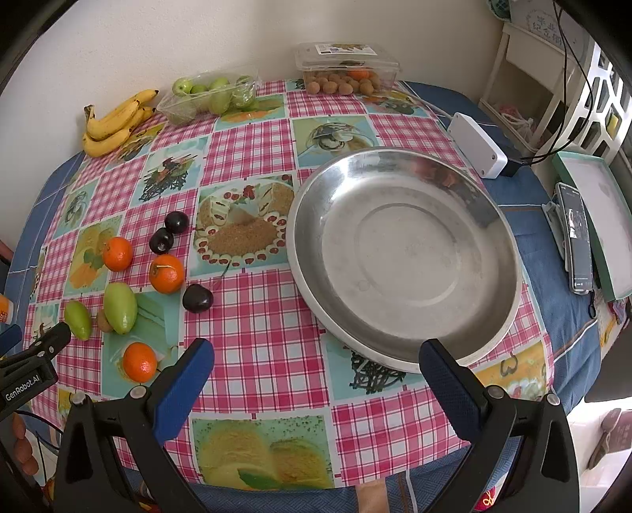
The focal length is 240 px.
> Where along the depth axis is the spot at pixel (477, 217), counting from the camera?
222 millimetres
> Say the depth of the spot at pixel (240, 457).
144 millimetres
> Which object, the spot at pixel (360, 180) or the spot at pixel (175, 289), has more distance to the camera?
the spot at pixel (360, 180)
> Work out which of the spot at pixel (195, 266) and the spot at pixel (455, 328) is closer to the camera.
the spot at pixel (455, 328)
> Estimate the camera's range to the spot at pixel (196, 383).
84 millimetres
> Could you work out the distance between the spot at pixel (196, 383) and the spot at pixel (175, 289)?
141 millimetres
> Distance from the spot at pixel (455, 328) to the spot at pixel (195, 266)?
250 millimetres
